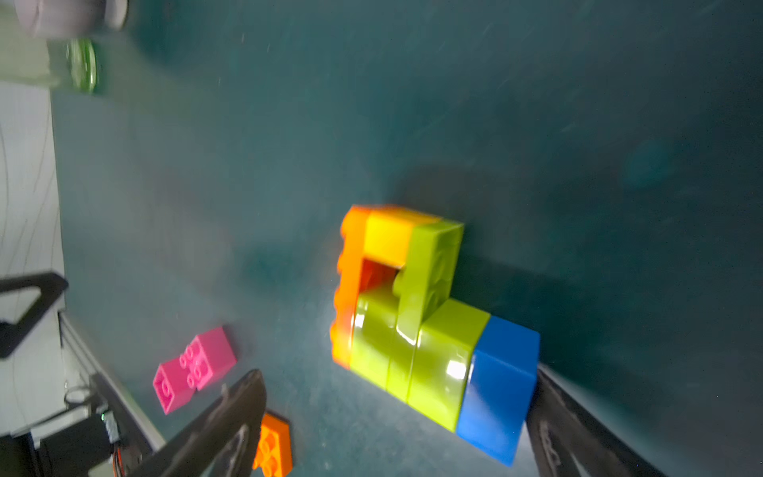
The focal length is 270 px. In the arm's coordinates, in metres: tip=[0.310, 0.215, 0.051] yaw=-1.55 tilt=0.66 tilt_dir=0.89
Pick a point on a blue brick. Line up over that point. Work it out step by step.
Blue brick: at (499, 388)
Going straight down, the gripper lands at: (397, 378)
Gap right in the picture ≈ 0.035 m
Gap up in the picture ≈ 0.006 m (as if seen from straight overhead; perspective puts the point's pixel below the landing spot)
Picture right, in the arm's axes = (cos(yaw), sin(yaw)) = (cos(-1.55), sin(-1.55)) = (0.021, -1.000)
Picture up, in the arm's axes = (-sin(yaw), cos(yaw)) = (1.000, 0.021)
Move = gap right · picture right + gap up · picture up = 0.035 · (0.021, -1.000) + 0.006 · (1.000, 0.021) = (0.007, -0.035) m
New position = tip + move = (0.310, 0.215) + (0.007, -0.035) = (0.317, 0.180) m
Length of the move = √(0.007² + (-0.035)²) = 0.036 m
Lined up already (within 0.02 m)? 0.036 ≥ 0.02, so no
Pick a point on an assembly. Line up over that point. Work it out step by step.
Assembly: at (425, 326)
Going straight down, the gripper lands at: (397, 378)
Gap right in the picture ≈ 0.010 m
Gap up in the picture ≈ 0.020 m
Picture right, in the arm's axes = (cos(yaw), sin(yaw)) = (cos(-1.55), sin(-1.55)) = (0.021, -1.000)
Picture up, in the arm's axes = (-sin(yaw), cos(yaw)) = (1.000, 0.021)
Move = gap right · picture right + gap up · picture up = 0.010 · (0.021, -1.000) + 0.020 · (1.000, 0.021) = (0.020, -0.010) m
New position = tip + move = (0.310, 0.215) + (0.020, -0.010) = (0.330, 0.205) m
Length of the move = √(0.020² + (-0.010)²) = 0.022 m
Lined up already (within 0.02 m)? 0.022 ≥ 0.02, so no
